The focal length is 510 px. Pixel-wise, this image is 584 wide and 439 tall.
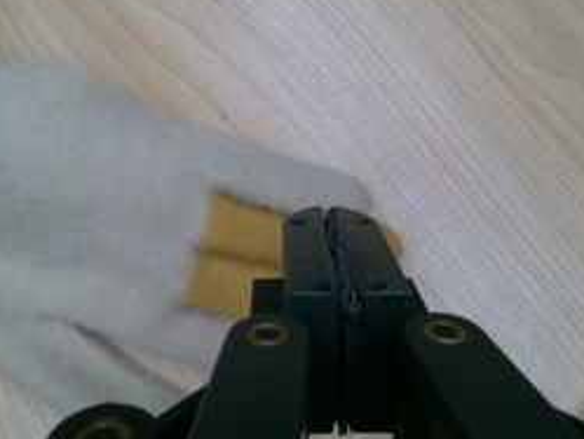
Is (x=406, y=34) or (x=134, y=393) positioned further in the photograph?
(x=406, y=34)

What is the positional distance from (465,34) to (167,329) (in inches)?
6.08

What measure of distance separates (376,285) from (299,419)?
1.12 inches

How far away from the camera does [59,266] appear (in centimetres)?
15.3

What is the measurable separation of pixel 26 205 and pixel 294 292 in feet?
0.356

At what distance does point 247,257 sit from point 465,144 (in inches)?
3.51

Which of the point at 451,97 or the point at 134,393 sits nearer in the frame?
the point at 134,393

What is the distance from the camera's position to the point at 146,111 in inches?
6.88

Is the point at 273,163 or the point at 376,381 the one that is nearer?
the point at 376,381

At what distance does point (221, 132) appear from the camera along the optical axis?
7.01 inches

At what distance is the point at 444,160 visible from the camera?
7.22 inches

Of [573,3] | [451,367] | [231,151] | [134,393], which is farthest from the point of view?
[573,3]

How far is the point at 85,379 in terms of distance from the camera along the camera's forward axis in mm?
151

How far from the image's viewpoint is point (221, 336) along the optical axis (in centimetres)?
16.3

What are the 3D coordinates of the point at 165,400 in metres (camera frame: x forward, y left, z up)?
(0.156, 0.039, -0.055)

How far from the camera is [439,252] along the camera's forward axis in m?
0.176

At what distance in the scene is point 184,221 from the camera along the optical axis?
0.165m

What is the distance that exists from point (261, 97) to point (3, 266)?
100mm

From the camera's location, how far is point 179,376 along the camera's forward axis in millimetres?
159

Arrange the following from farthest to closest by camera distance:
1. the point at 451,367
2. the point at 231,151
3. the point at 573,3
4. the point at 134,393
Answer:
the point at 573,3
the point at 231,151
the point at 134,393
the point at 451,367

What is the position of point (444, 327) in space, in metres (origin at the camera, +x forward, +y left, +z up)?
(0.073, -0.022, -0.015)

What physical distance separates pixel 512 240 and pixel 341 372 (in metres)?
0.121

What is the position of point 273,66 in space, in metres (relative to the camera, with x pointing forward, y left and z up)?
(0.185, 0.007, 0.056)
